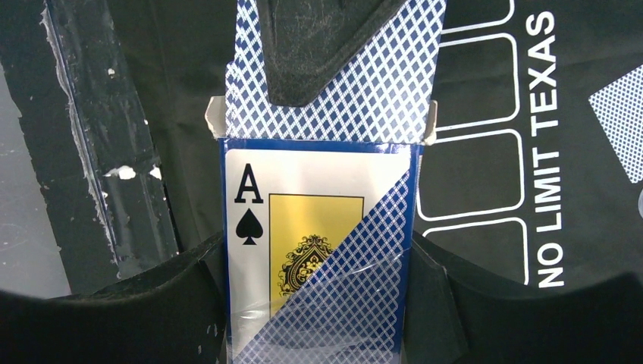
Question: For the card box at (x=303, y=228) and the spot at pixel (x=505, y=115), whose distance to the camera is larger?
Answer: the spot at pixel (x=505, y=115)

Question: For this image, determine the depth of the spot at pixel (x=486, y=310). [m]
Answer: ~0.065 meters

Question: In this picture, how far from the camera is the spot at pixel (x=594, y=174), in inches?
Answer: ~11.1 inches

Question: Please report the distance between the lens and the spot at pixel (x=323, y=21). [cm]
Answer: ~9.3 centimeters

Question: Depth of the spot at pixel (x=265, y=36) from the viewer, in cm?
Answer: ~9.8 centimeters

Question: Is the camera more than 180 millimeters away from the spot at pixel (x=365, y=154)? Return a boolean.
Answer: false

